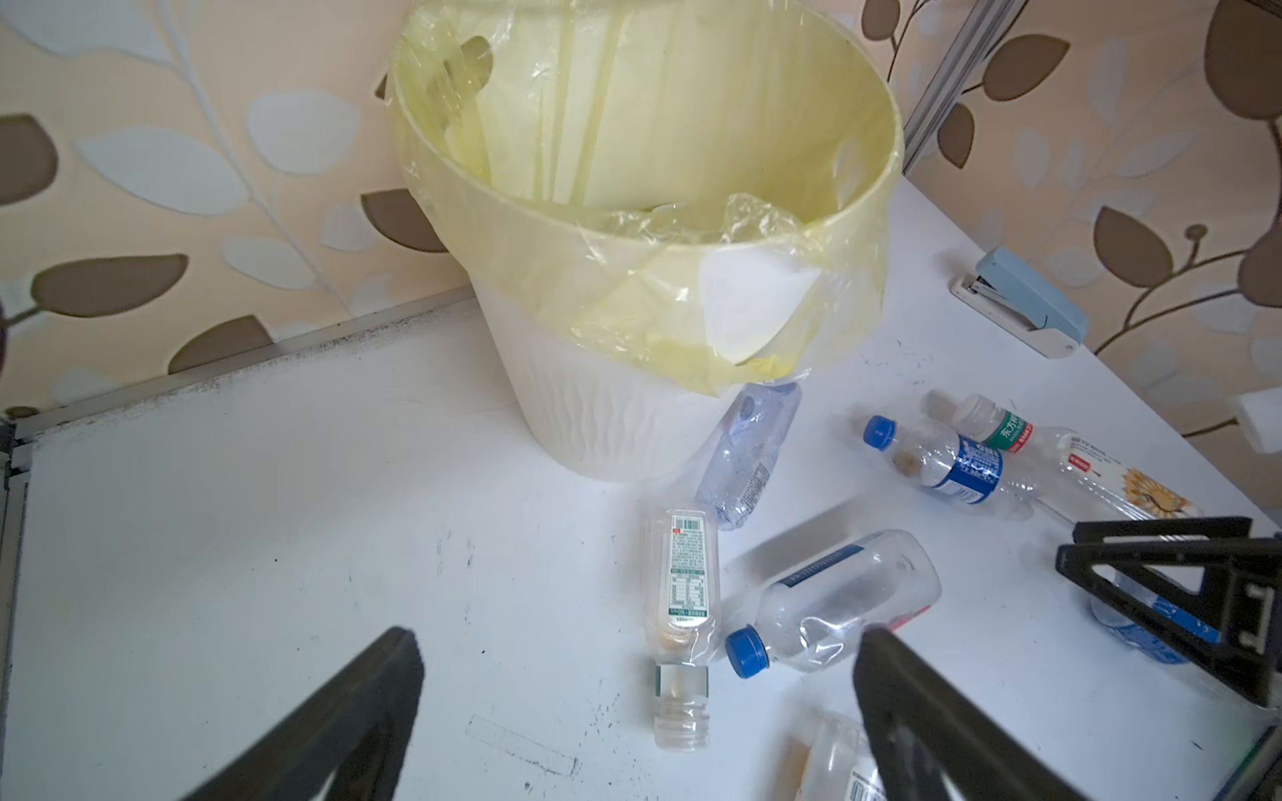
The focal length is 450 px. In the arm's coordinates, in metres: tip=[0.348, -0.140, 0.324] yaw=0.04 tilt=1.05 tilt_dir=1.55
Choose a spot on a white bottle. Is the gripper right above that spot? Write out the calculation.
White bottle: at (683, 569)
Spot straight below the gripper: (598, 696)
Offset right in the picture ≈ 0.060 m
Offset up in the picture ≈ 0.077 m
Picture right, in the arm's axes = (cos(yaw), sin(yaw)) = (cos(0.04), sin(0.04)) = (0.999, 0.040)
Picture up, in the arm's axes = (-sin(yaw), cos(yaw)) = (-0.040, 0.999)
Move = offset right × picture right + offset up × picture up = 0.060 × (0.999, 0.040) + 0.077 × (-0.040, 0.999) = (0.057, 0.079) m
Goal = tip + move = (0.348, -0.140) + (0.057, 0.079) = (0.405, -0.061) m
Distance to move = √(0.057² + 0.079²) = 0.097 m
Lined up (within 0.02 m)? 0.097 ≥ 0.02, so no
